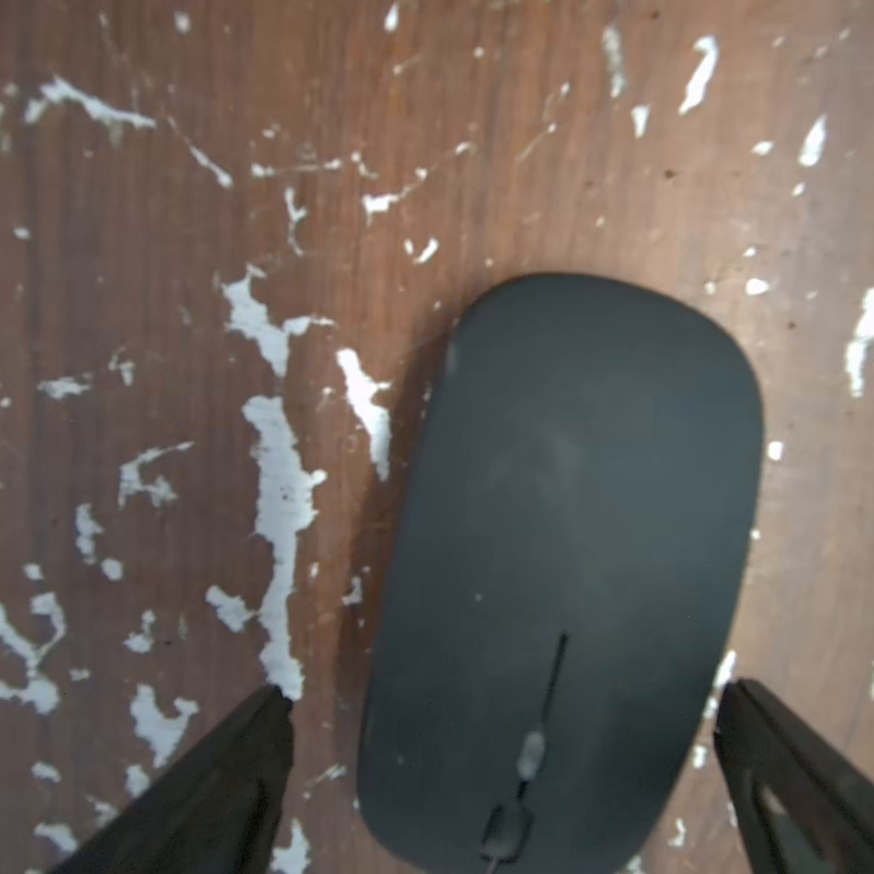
The separation between the fingertips and the black mouse measures 0.6 inches.
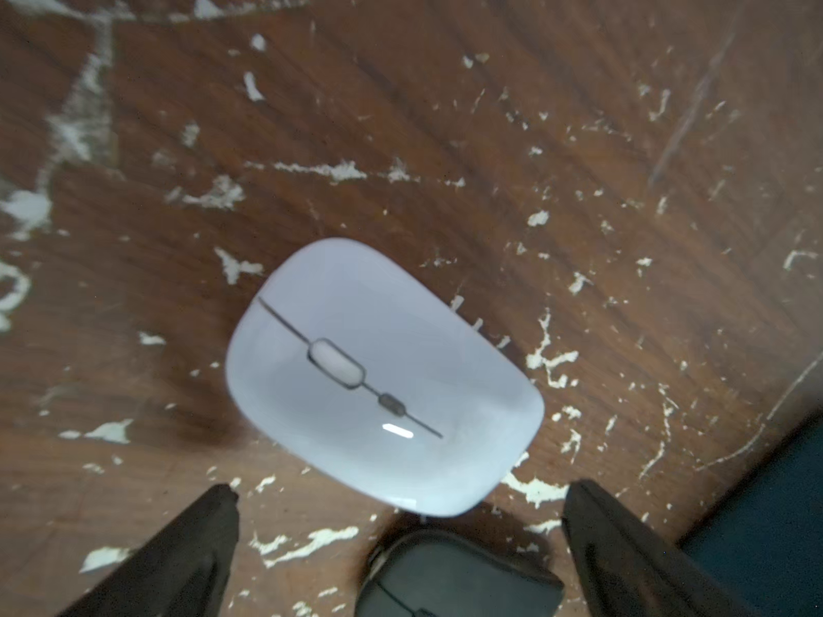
The separation between the fingertips and the white mouse near (365, 378) measures 1.3 inches.
